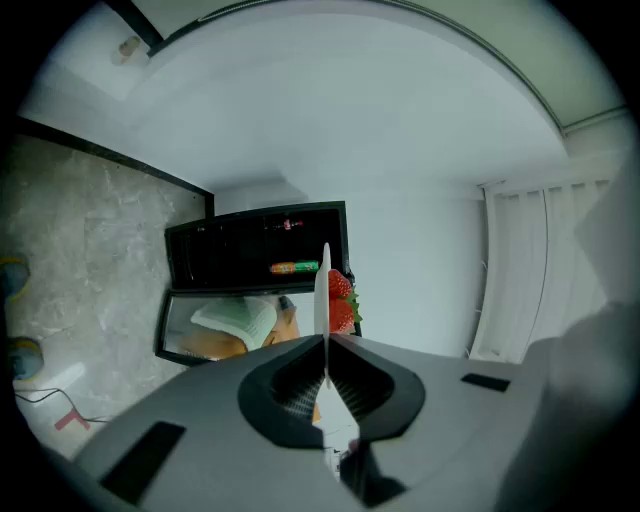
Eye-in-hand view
Input: What's the z-distance of the fridge at 255,251 from the camera? (in centimetres) Round it. Return JSON.
Output: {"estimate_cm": 90}
Input: Which one is deeper in the image, the spot at 272,280 or the spot at 337,175? Return JSON.
Output: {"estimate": "spot at 337,175"}
Input: What distance is the spot at 372,273 from the camera at? (in centimetres) Round it. Return JSON.
Output: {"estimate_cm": 120}
Input: How far back is the spot at 380,336 relative to the spot at 268,225, as seen by the camera? (in centimetres) Round it. Return JSON.
Output: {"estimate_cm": 43}
Input: For this image, determine the depth of the spot at 229,316. (in centimetres) Round it. Return JSON.
Output: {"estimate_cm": 71}
Input: Measure the spot at 380,336 to the fridge at 255,251, straight line. (in centimetres) Round it. Return JSON.
Output: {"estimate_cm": 128}
